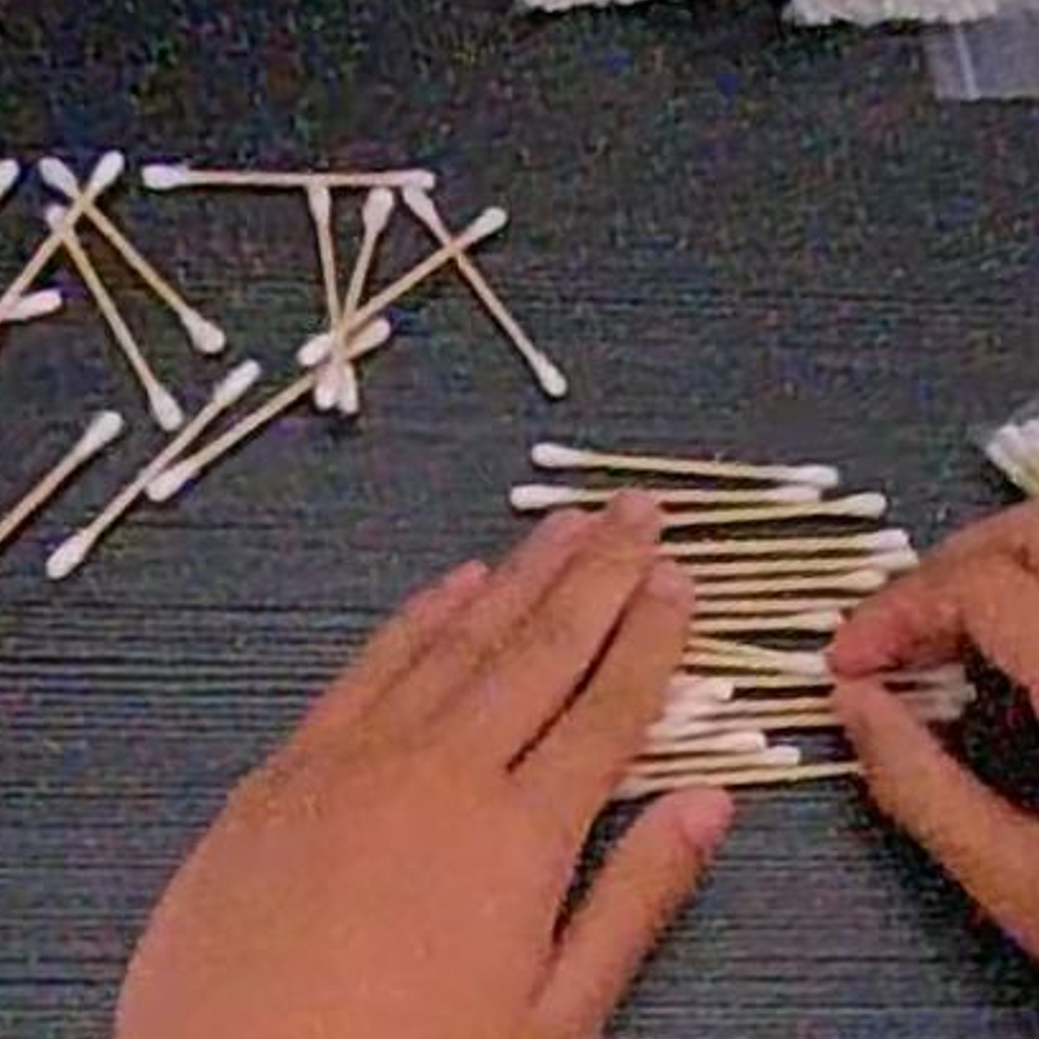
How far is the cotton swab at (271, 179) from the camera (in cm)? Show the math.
Endpoints: (140, 177), (436, 177)
Physical size ≈ 7.3 cm
Apparent size = 436 - 140 = 296 px
Focal length ≈ 1740 px
Distance from the camera = focal length * physical size / apparent size = 1740 * 7.3 / 296 = 42.9 cm
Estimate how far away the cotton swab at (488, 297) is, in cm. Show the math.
Endpoints: (407, 183), (565, 396)
Physical size ≈ 6.4 cm
Apparent size = sqrt((565 - 407)^2 + (396 - 183)^2) = 265 px
Distance from the camera = focal length * physical size / apparent size = 1740 * 6.4 / 265 = 42.0 cm
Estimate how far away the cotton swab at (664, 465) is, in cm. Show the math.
Endpoints: (528, 453), (839, 475)
Physical size ≈ 7.1 cm
Apparent size = sqrt((839 - 528)^2 + (475 - 453)^2) = 312 px
Distance from the camera = focal length * physical size / apparent size = 1740 * 7.1 / 312 = 39.6 cm
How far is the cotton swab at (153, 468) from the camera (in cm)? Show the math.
Endpoints: (259, 362), (48, 576)
Physical size ≈ 6.6 cm
Apparent size = sqrt((259 - 48)^2 + (576 - 362)^2) = 301 px
Distance from the camera = focal length * physical size / apparent size = 1740 * 6.6 / 301 = 38.2 cm
